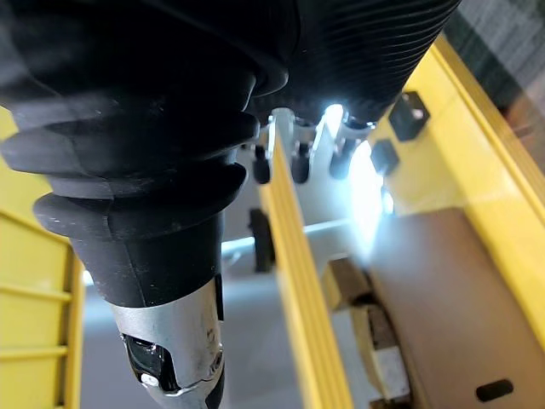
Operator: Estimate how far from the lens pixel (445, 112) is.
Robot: 26.0 in
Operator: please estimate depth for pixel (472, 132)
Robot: 23.8 in
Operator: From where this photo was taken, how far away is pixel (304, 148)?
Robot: 6.6 in
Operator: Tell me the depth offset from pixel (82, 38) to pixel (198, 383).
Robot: 1.9 in
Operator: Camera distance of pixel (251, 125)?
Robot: 2.7 in
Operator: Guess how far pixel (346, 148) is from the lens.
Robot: 5.9 in
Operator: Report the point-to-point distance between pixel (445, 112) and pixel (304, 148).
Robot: 27.2 in
